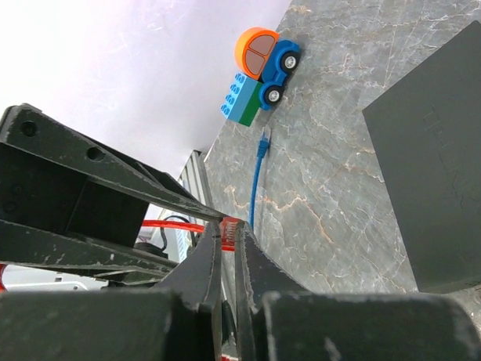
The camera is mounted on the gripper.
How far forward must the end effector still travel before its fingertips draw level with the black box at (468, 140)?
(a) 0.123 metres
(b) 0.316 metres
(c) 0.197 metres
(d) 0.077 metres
(d)
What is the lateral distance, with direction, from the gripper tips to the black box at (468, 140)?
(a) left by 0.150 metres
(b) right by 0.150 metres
(b)
